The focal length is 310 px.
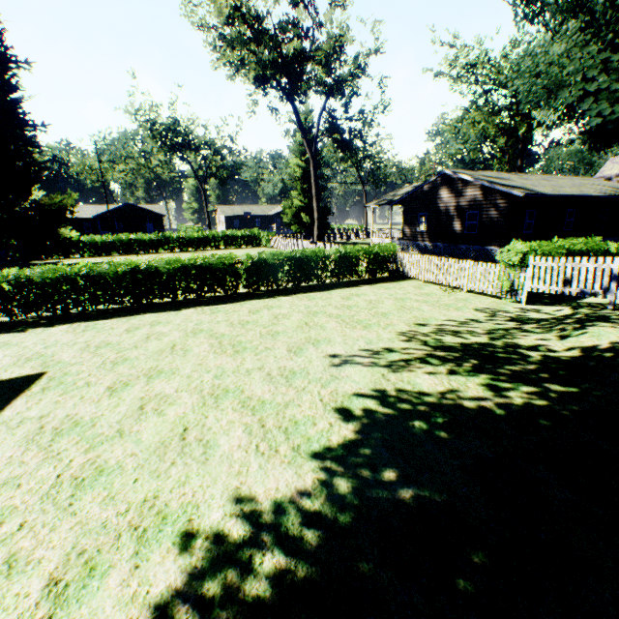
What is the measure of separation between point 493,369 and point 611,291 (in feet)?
18.7

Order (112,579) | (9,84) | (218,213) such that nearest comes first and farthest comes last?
(112,579)
(9,84)
(218,213)

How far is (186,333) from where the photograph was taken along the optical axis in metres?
9.50

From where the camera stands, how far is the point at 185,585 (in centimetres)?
291

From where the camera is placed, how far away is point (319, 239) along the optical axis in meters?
29.0

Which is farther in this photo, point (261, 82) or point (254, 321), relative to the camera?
point (261, 82)

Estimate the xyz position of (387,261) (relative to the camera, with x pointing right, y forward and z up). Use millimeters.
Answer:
(4312, 17141, 2651)

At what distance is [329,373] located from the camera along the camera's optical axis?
22.3 feet

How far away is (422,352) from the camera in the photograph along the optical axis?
25.5ft

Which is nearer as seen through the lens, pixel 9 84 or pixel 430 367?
pixel 430 367

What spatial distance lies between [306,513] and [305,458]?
33.3 inches

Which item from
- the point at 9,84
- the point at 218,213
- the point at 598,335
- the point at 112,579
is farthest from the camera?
the point at 218,213

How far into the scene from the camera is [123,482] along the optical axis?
409 cm

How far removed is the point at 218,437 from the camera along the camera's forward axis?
488cm

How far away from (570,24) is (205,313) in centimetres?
2835

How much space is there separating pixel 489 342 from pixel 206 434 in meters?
7.33

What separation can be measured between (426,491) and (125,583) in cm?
333

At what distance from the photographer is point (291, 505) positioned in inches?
145

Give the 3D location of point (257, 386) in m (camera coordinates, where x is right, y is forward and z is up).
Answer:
(-1.06, 6.36, -1.58)

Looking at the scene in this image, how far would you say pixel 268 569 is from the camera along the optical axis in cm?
303

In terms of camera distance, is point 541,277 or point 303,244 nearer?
point 541,277

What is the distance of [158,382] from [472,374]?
22.0ft

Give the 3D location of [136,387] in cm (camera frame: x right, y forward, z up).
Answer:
(-359, 643, -162)
